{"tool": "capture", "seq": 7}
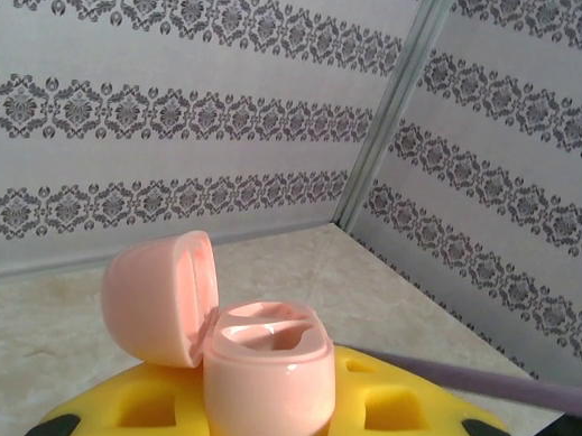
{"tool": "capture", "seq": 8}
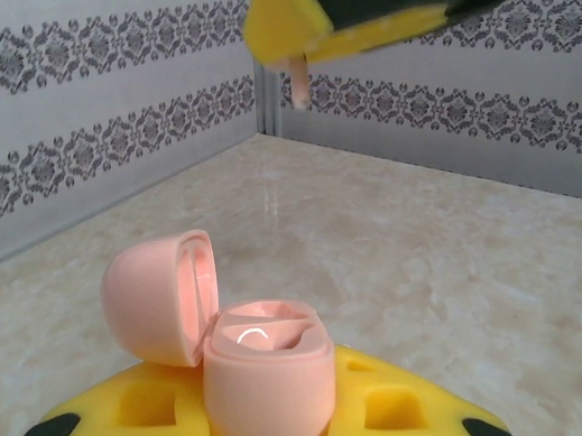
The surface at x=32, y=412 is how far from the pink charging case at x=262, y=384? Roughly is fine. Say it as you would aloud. thirty-four centimetres
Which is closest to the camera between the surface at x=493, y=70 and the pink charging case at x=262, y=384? the pink charging case at x=262, y=384
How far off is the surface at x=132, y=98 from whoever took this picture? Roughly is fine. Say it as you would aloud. sixty-two centimetres
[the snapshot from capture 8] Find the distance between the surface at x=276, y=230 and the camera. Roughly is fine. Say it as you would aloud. fifty-four centimetres
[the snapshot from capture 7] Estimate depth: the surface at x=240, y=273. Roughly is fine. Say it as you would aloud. sixty-seven centimetres
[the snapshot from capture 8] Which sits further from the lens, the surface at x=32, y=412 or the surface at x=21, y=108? the surface at x=21, y=108
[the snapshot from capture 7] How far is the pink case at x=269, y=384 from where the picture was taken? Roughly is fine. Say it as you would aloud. six centimetres
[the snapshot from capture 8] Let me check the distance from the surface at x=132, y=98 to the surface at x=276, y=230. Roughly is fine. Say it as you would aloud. twenty-nine centimetres
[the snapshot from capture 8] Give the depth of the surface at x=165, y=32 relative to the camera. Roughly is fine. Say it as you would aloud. sixty-four centimetres
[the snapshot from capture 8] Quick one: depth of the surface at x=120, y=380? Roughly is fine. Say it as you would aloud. seven centimetres
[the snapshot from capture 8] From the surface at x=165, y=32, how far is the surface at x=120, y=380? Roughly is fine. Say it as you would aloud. sixty-six centimetres
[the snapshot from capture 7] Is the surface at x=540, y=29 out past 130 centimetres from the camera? no
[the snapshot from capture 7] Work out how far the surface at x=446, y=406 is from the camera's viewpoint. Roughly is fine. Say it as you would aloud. seven centimetres
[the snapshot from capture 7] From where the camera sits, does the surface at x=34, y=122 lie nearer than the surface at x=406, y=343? yes
